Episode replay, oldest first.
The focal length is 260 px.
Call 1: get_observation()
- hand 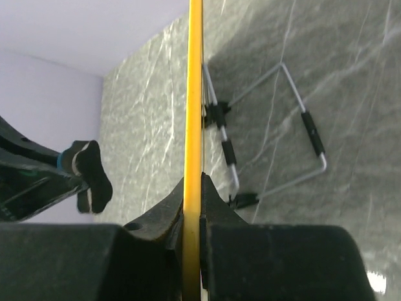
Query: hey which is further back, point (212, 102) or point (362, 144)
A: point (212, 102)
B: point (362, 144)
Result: A
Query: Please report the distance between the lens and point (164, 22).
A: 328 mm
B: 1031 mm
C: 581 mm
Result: C
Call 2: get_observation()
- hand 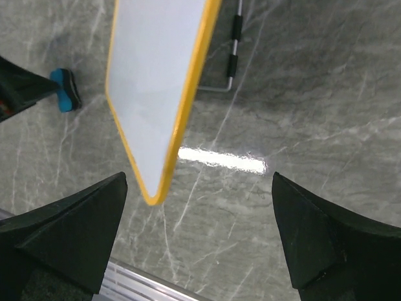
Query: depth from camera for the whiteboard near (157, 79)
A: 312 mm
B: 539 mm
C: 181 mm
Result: C
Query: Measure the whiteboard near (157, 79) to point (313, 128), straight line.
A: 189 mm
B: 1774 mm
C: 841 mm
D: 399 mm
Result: A
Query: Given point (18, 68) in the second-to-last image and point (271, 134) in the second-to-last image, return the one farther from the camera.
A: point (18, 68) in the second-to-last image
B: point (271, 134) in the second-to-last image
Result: A
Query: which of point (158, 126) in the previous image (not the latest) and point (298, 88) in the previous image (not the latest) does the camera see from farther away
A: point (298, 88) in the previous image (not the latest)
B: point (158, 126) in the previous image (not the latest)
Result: B
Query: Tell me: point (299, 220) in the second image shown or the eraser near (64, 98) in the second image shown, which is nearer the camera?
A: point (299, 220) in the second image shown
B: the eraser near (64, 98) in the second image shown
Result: A
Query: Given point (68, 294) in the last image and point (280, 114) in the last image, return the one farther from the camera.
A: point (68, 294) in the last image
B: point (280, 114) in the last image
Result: B
